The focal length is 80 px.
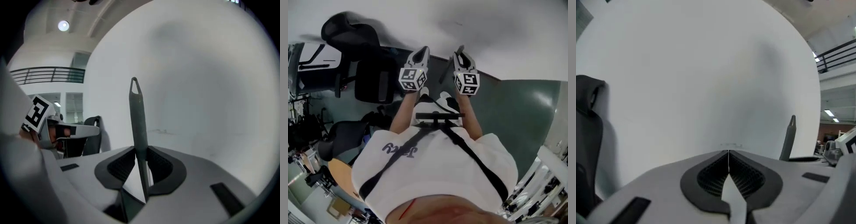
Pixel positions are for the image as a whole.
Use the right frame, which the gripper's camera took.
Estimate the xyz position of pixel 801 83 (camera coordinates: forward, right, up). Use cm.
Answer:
(39.8, 61.9, 21.1)

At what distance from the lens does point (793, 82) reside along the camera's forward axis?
40.4cm

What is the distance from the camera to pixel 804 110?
15.79 inches

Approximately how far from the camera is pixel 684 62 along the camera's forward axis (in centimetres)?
42.5

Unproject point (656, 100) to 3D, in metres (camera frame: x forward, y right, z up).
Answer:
(0.430, -0.341, 0.062)

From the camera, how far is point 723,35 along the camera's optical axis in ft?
1.367

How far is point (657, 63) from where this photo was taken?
0.422 meters

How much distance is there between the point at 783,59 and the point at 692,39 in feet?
2.041

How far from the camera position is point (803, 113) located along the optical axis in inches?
15.82

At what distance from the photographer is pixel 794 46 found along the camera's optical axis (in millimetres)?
384

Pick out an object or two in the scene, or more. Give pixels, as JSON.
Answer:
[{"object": "handle", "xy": [789, 136]}]

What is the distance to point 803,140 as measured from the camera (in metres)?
0.400

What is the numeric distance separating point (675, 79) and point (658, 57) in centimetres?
21.5

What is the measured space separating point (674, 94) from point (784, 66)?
71.3 centimetres

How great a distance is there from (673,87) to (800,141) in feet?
3.005
